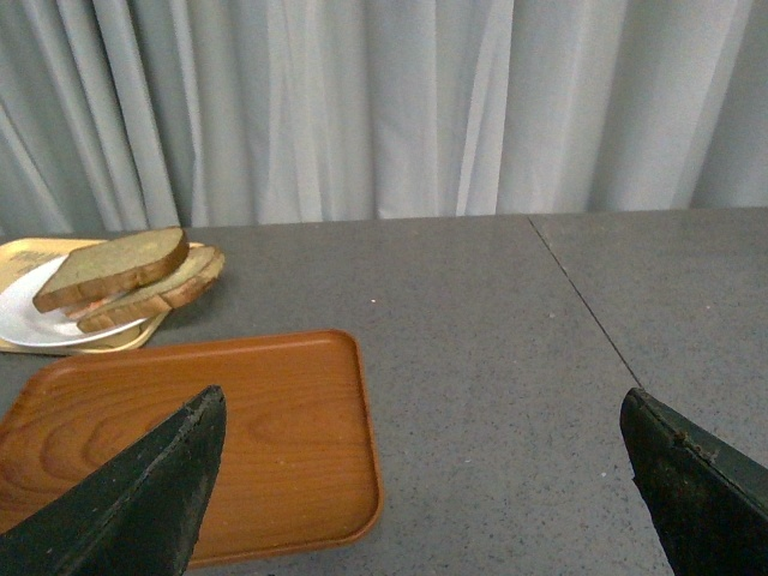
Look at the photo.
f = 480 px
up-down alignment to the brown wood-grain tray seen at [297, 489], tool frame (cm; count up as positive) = -22.6
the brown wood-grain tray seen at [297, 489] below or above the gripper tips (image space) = below
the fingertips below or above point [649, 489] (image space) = above
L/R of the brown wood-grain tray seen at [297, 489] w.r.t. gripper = left
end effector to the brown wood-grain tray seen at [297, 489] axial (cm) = 15.2
